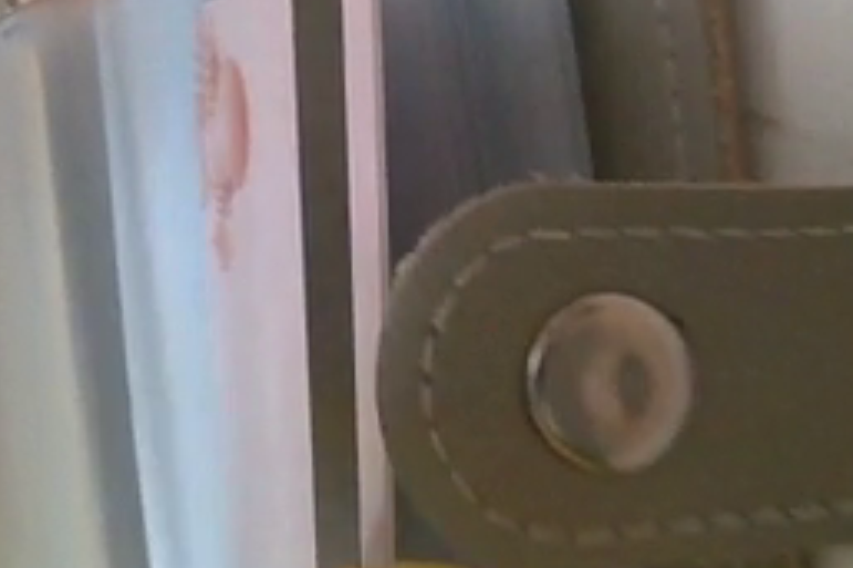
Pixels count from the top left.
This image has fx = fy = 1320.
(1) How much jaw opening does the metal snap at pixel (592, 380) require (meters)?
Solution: 0.011 meters
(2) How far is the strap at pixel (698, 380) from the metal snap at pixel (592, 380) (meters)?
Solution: 0.007 meters
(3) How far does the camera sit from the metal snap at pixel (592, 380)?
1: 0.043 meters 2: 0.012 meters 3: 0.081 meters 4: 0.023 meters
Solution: 3: 0.081 meters
